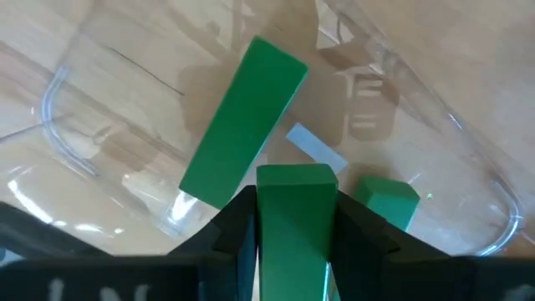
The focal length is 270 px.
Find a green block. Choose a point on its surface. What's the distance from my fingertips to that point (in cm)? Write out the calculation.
Where the fingertips would meet: at (292, 194), depth ≈ 10.9 cm
Green block: at (270, 75), depth ≈ 10.3 cm
Ahead = object depth - fingertip depth = 10.3 - 10.9 = -0.6 cm
Right of the fingertips ≈ -0.9 cm
Down from the fingertips ≈ -4.6 cm
Total distance = √(ahead² + right² + down²) = √((-0.6)² + (-0.9)² + (-4.6)²) = 4.7 cm
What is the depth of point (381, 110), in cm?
12.0
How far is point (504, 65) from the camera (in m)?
0.109
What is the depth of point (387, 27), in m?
0.107
